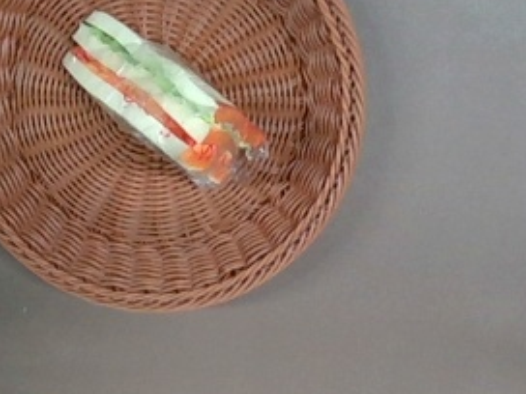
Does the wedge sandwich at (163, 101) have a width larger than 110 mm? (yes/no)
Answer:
no
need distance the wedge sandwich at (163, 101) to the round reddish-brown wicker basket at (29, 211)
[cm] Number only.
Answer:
14.5
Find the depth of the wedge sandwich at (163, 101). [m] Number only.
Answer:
0.479
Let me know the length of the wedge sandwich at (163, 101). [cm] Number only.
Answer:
14.6
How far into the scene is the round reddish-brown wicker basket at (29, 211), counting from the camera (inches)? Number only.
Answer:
22.0
